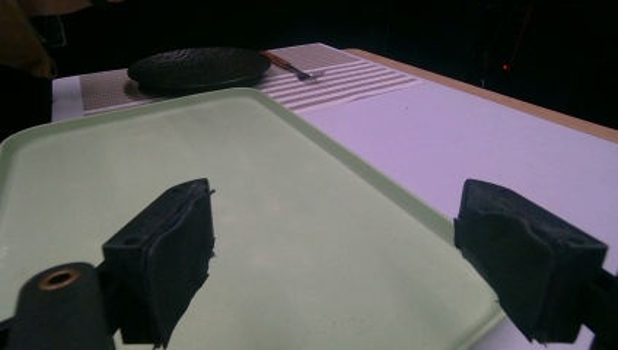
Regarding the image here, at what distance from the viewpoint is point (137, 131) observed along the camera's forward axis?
33.8cm

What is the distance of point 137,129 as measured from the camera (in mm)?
345

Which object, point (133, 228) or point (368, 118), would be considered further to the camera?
point (368, 118)

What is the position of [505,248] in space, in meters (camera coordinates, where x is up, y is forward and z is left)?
(-0.017, 0.074, -0.046)

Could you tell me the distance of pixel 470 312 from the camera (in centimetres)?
16.8

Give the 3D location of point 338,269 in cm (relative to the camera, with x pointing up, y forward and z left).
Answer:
(-5.7, 19.1, -1.8)

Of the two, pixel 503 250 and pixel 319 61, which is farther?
pixel 319 61

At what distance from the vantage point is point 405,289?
0.592ft

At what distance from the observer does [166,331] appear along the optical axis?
0.226 ft

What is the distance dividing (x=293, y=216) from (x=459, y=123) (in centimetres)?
25.3

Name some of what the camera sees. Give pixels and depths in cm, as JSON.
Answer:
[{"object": "fork", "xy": [296, 69], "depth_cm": 53.7}, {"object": "pale green tray", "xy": [110, 166], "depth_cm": 28.4}, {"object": "black textured plate", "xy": [197, 69], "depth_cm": 50.4}]

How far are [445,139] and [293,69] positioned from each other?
0.298m

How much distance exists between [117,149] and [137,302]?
11.50 inches

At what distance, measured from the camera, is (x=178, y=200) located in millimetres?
82

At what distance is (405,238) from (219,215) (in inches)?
5.20

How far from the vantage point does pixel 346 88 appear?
46.7cm

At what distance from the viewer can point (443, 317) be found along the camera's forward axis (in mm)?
166

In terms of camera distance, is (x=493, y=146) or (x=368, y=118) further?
(x=368, y=118)
